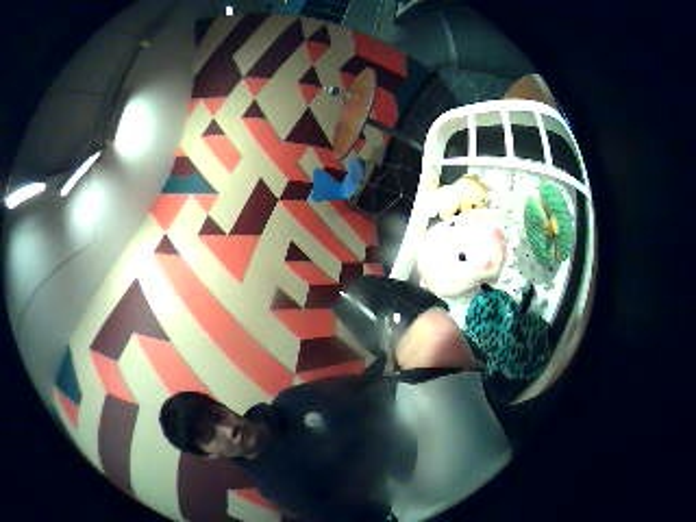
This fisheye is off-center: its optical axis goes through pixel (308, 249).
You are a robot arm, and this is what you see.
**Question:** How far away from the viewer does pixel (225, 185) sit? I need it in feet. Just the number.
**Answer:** 6.1

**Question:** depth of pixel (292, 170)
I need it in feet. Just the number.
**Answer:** 7.0

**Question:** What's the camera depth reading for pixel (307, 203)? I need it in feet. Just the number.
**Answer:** 7.3

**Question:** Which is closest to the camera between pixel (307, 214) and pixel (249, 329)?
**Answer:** pixel (249, 329)

